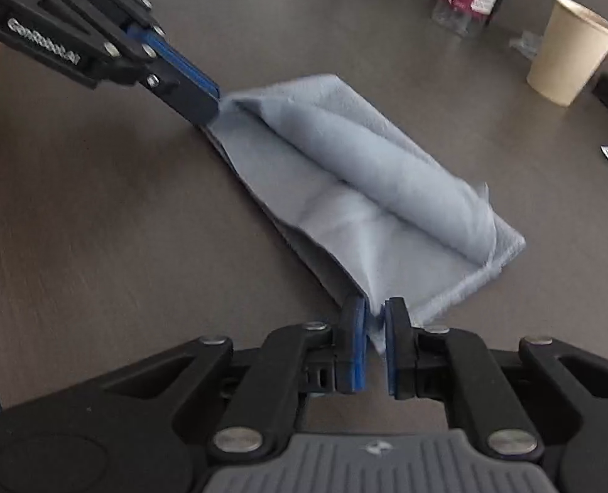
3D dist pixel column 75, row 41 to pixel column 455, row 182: 0.177 metres
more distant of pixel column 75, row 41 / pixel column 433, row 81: Pixel column 433, row 81
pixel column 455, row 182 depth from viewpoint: 0.209 metres
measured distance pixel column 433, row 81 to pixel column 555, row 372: 0.318 metres
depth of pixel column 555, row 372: 0.072 metres
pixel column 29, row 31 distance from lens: 0.140 metres
